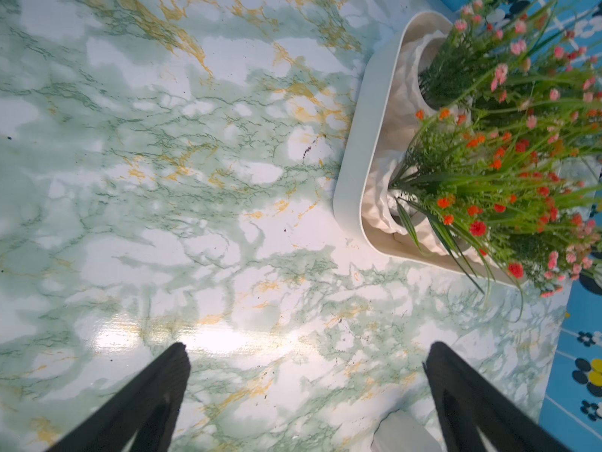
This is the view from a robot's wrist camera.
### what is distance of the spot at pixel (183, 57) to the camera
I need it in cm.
The range from the camera to the spot at pixel (183, 57) is 23.9 centimeters.

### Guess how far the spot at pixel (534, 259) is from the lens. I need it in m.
In camera coordinates, the spot at pixel (534, 259) has a depth of 0.286 meters.

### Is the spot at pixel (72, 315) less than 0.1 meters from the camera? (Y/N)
N.

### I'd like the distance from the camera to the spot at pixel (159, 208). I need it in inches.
The distance between the lens and the spot at pixel (159, 208) is 9.9 inches.

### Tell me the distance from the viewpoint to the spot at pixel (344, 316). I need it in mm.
Looking through the camera, the spot at pixel (344, 316) is about 365 millimeters away.

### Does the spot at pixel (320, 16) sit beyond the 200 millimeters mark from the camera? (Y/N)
Y.

